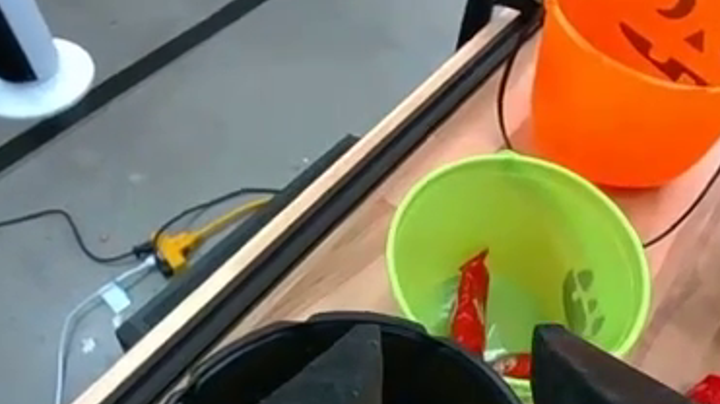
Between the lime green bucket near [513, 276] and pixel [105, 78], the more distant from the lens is pixel [105, 78].
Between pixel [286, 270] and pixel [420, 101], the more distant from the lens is pixel [420, 101].
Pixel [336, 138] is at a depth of 165.6 cm.
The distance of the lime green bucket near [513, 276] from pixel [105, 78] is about 160.7 cm.
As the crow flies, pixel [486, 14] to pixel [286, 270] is 34.5 cm.
